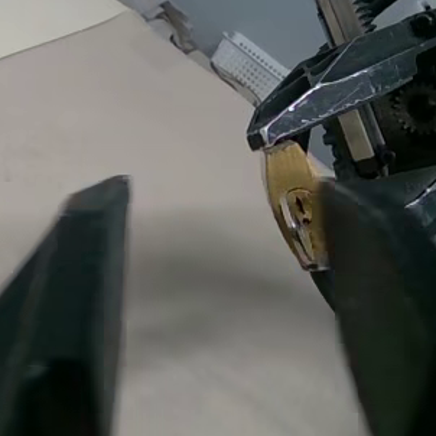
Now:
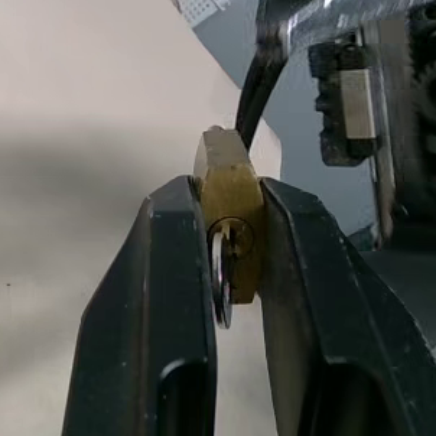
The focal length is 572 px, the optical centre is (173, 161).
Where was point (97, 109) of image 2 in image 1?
[187, 207]
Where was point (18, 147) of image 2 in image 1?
hidden
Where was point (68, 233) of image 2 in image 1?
[173, 322]
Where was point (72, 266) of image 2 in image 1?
[181, 352]
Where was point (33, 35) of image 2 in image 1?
[121, 153]
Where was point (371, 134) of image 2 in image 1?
moved
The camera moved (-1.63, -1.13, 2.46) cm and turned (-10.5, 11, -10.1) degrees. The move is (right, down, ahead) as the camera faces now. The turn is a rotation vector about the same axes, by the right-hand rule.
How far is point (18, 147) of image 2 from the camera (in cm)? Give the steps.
In image 1: hidden, so can't triangulate
Depth ≈ 28.1 cm
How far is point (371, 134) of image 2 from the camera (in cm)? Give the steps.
In image 1: it moved, so can't triangulate
Depth ≈ 14.2 cm
